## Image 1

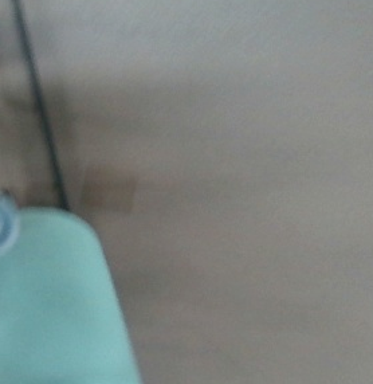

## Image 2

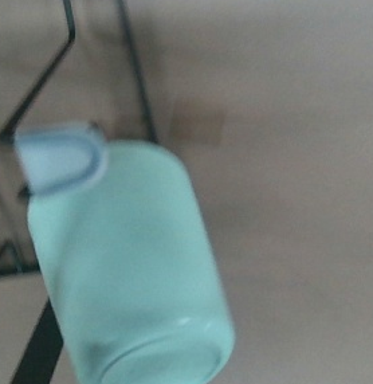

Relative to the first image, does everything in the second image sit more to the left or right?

right

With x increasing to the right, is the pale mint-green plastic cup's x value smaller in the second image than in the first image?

no

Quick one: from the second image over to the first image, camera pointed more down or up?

up

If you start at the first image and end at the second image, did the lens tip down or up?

down

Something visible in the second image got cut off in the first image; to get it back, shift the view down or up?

down

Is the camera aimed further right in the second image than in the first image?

no

